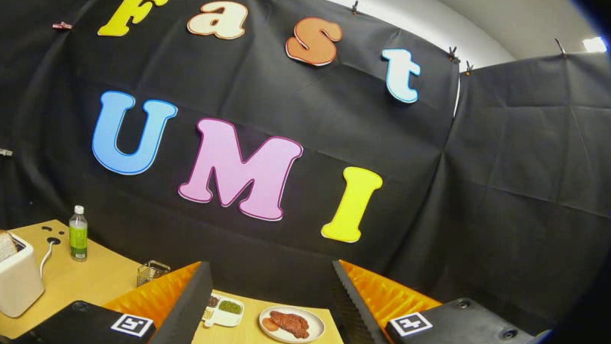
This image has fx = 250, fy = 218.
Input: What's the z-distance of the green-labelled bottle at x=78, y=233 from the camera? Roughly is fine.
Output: 19 in
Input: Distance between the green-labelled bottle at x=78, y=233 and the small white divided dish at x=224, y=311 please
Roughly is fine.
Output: 20 in
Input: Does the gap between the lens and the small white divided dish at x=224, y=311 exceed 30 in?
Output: Nope
